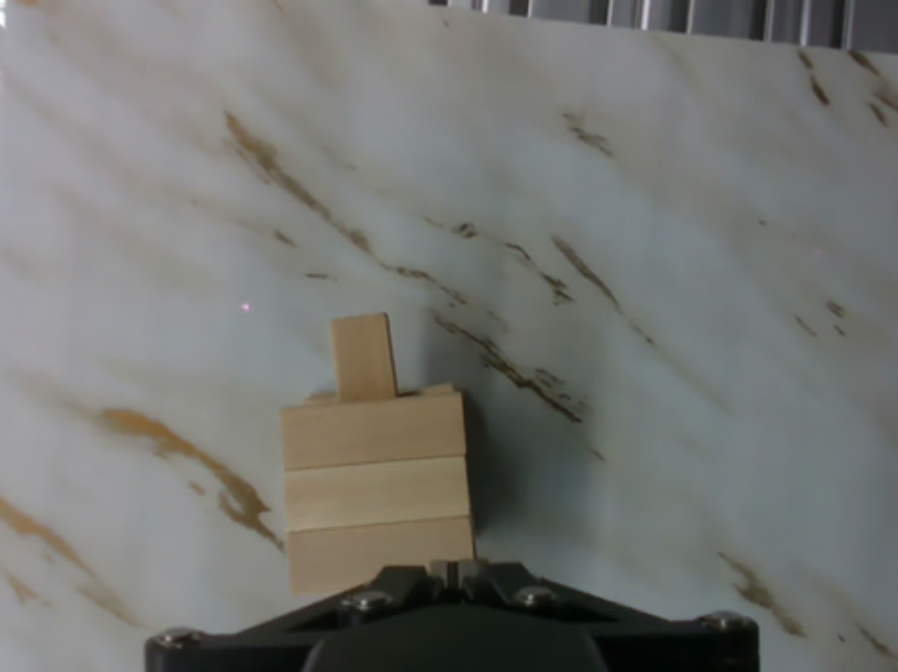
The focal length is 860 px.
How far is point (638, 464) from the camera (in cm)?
42.2
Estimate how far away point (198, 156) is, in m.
0.422
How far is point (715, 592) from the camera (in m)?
0.421
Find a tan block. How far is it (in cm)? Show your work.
Pixel: (337, 556)
Opposite edges: (289, 564), (474, 547)
Size in pixels = sqrt((474 - 289)**2 + (564 - 547)**2) = 186 px
Physical size ~ 7.4 cm
Distance = focal length * physical size / size in pixels = 860 * 7.4 / 186 = 34.2 cm
